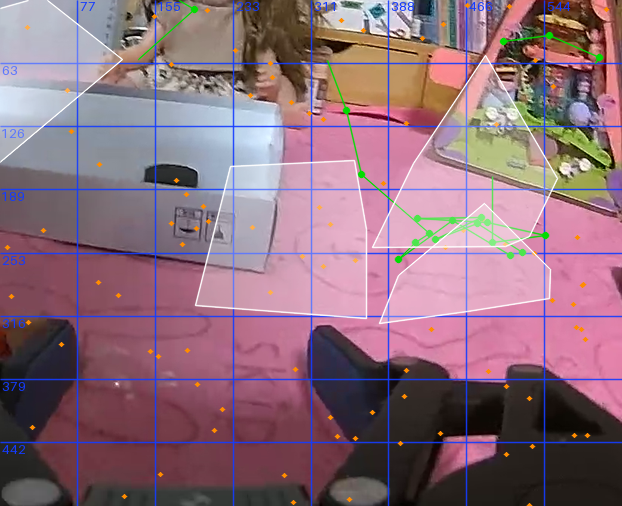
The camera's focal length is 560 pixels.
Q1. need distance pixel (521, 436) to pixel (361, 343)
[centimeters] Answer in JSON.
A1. {"answer_cm": 15.1}

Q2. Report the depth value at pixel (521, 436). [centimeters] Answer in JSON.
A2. {"answer_cm": 7.3}

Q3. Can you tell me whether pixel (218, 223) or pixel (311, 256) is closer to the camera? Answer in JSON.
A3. {"answer": "pixel (218, 223)"}

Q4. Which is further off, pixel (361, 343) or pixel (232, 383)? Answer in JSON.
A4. {"answer": "pixel (361, 343)"}

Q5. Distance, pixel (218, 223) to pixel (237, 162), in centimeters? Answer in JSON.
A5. {"answer_cm": 15.9}

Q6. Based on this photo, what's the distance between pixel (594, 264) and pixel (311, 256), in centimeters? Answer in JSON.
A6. {"answer_cm": 19.2}

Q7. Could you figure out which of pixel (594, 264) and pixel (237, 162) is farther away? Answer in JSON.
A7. {"answer": "pixel (237, 162)"}

